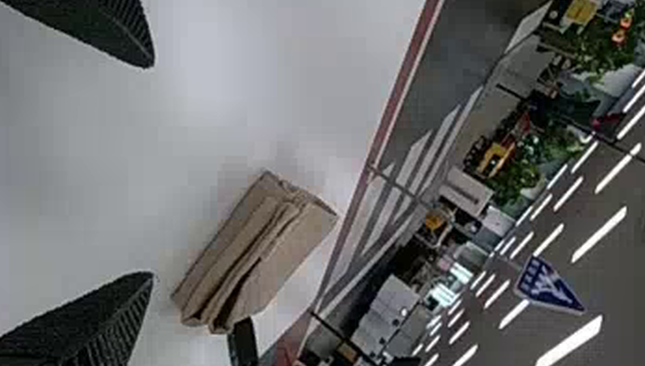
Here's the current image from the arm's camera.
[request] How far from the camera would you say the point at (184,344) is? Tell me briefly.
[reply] Around 0.51 m.
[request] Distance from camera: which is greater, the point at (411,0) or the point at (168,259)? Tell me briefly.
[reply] The more distant is the point at (411,0).
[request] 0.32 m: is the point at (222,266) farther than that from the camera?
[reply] yes
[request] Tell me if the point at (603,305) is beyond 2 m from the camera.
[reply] yes
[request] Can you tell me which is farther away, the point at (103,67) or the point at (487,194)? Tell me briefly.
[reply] The point at (487,194) sits farther back.
